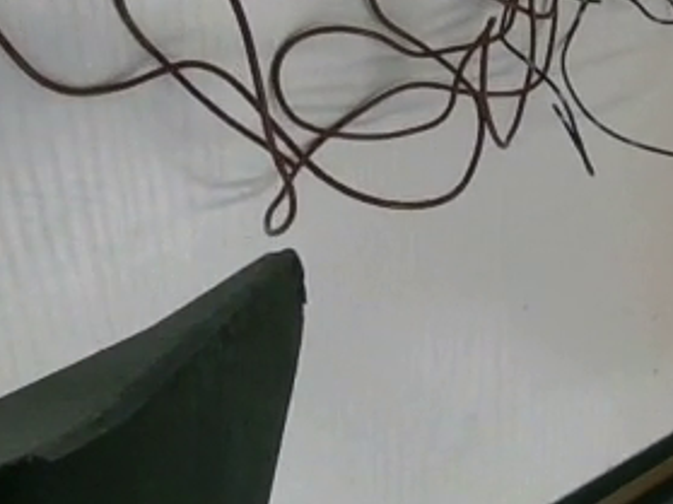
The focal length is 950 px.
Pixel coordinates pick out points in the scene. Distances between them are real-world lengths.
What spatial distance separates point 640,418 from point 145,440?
0.364m

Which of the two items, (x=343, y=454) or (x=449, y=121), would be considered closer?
(x=449, y=121)

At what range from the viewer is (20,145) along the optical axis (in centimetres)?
22.9

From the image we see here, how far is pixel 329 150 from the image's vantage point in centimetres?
27.5

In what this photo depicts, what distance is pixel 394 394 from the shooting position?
0.324 metres

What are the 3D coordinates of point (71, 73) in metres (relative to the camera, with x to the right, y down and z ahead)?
(-0.060, -0.041, 0.228)

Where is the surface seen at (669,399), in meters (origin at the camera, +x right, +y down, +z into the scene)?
(0.154, 0.069, 0.427)

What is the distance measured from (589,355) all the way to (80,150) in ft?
0.741

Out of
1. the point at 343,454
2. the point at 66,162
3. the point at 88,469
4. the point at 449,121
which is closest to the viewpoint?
the point at 88,469

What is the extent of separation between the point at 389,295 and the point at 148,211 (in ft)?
0.289

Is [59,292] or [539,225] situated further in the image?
[539,225]

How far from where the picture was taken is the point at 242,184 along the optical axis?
26.4 cm

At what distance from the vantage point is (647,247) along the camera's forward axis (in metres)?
0.377

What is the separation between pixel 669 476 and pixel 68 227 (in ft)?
1.084

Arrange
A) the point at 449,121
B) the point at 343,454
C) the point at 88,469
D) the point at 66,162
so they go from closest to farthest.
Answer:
the point at 88,469
the point at 66,162
the point at 449,121
the point at 343,454

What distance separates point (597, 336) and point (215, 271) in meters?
0.178

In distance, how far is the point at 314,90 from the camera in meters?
0.265

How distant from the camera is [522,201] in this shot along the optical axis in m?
0.326

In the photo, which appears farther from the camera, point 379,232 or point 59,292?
point 379,232

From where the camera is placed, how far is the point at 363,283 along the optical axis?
0.300m

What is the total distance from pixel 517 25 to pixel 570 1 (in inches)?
0.97

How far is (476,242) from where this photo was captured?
0.321m

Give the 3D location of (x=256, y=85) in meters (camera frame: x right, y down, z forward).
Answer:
(-0.020, -0.044, 0.255)
